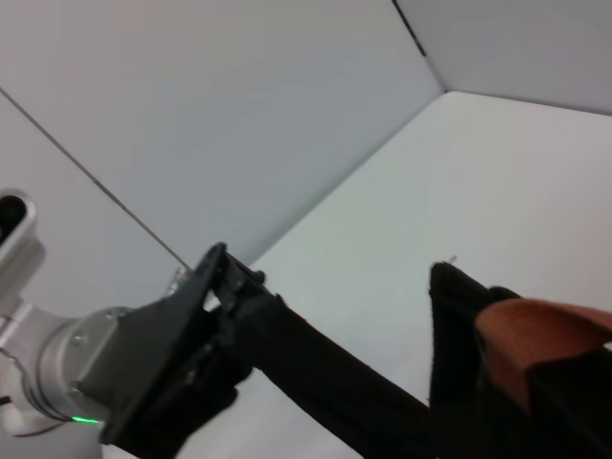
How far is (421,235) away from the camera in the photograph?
56.2cm

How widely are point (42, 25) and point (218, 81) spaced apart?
0.19 m

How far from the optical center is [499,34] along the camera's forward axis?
23.62 inches

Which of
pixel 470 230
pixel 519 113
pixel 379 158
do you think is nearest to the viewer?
pixel 470 230

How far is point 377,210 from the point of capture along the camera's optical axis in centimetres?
64.1

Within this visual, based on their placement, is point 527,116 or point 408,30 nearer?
point 527,116

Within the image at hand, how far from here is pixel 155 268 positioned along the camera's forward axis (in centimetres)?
71.6

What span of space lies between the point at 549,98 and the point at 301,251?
1.017 feet

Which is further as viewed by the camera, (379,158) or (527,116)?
(379,158)

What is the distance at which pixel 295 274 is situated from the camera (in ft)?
2.12

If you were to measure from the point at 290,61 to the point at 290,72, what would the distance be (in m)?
0.01

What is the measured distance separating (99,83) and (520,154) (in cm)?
44.1

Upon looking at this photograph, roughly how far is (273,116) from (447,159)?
0.22 meters

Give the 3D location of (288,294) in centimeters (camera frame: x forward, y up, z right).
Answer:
(62.5, -6.8, -2.6)

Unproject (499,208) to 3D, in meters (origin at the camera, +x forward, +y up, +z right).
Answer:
(0.525, 0.020, 0.169)

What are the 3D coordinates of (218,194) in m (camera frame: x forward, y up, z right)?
(0.719, 0.045, -0.117)

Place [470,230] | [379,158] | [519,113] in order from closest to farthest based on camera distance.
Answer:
[470,230] < [519,113] < [379,158]

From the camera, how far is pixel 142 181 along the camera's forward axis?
0.68 m

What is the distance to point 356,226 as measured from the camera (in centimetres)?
64.4

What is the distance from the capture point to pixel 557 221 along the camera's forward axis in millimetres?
473

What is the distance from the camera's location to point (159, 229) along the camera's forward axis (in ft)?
2.31

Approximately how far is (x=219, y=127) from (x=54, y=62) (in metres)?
0.19

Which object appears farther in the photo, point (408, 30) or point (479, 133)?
point (408, 30)
